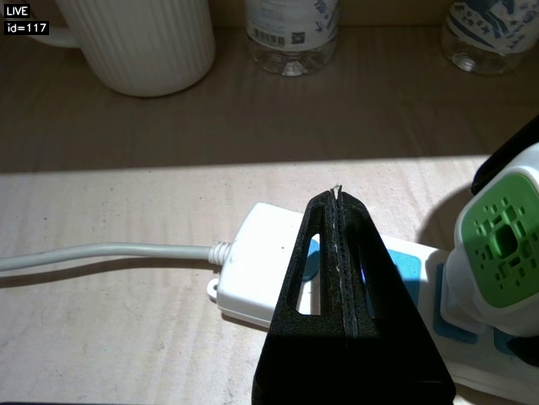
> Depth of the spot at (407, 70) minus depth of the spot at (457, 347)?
Approx. 0.142 m.
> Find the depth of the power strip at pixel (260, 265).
Approx. 0.163 m.
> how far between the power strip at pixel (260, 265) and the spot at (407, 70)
Approx. 0.207 m.
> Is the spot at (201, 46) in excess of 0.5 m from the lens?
No.
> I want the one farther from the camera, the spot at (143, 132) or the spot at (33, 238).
The spot at (143, 132).
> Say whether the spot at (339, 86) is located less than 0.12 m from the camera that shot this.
No.
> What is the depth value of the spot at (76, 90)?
Approx. 0.279 m.
